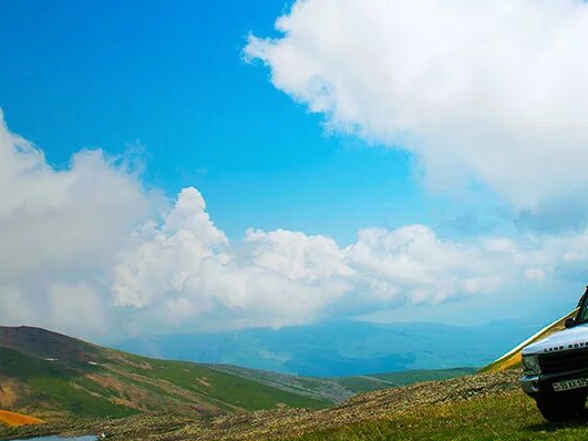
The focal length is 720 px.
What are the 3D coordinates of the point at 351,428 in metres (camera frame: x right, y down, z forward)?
(2.46, 8.57, 30.19)

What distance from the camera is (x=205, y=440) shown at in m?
72.4

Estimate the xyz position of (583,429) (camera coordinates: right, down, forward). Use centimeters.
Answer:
(718, 515, 1774)

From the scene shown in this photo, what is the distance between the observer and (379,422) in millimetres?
29183

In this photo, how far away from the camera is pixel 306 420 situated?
5949 centimetres

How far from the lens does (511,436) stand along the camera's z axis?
18908 mm

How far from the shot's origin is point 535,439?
1782cm

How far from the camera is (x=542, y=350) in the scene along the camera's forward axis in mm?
18423

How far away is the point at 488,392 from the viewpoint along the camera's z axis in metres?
38.5

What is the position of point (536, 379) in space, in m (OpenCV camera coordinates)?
(6.42, 4.17, 18.87)

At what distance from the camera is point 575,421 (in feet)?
62.5

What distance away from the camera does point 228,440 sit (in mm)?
58784
